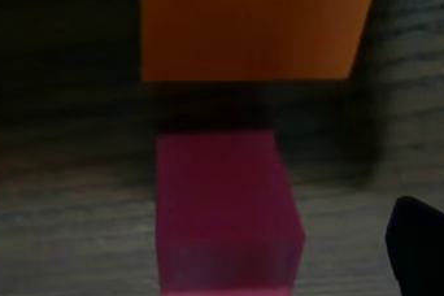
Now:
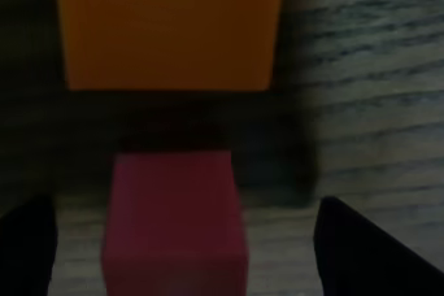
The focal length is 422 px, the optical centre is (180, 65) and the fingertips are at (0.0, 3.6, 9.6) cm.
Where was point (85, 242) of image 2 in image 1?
[120, 220]
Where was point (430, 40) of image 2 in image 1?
out of view
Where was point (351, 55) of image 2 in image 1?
[404, 35]
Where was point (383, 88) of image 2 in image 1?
[432, 68]
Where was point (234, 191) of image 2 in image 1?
[284, 171]
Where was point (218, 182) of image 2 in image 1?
[266, 163]
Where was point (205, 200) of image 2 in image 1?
[256, 183]
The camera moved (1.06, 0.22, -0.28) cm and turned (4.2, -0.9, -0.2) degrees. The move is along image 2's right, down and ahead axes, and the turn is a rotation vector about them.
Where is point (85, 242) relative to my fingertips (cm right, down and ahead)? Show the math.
In image 1: (120, 220)
Lens distortion: small
Corrected for the turn = (120, 220) rotated by (-4.2, 0.9, 0.2) degrees = (124, 256)
Parallax in x = 124 − 85 = 39 px
Pixels from centre = 124 − 180 = -56 px
Depth = (focal length × move right − pixels from centre × move ahead) ÷ parallax = (422 × 1.06 − (-56) × (-0.28)) ÷ 39 = (447.32 − 15.68) ÷ 39 = 431.64 ÷ 39 = 11.1 cm
Right of the camera = (x − centre x) × depth ÷ focal length = (85 − 180) × 11.1 ÷ 422 = -2.5 cm
Down from the camera = (y − centre y) × depth ÷ focal length = (242 − 65) × 11.1 ÷ 422 = 4.7 cm
Offset = (right, down, depth) − fingertips = (-2.5, 4.7, 11.1) − (0.0, 3.6, 9.6) = (-2.5, 1.1, 1.5) cm
Is that point where the fingertips would close? maybe
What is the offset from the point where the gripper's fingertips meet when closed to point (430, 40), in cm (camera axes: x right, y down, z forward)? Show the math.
In image 1: out of view, so can't triangulate
Depth ≈ 8.1 cm
Right of the camera = (x − centre x) × depth ÷ focal length = (430 − 180) × 8.1 ÷ 422 = 4.8 cm
Down from the camera = (y − centre y) × depth ÷ focal length = (40 − 65) × 8.1 ÷ 422 = -0.5 cm
Offset = (right, down, depth) − fingertips = (4.8, -0.5, 8.1) − (0.0, 3.6, 9.6) = (4.8, -4.1, -1.5) cm
Is that point where the fingertips would close? no
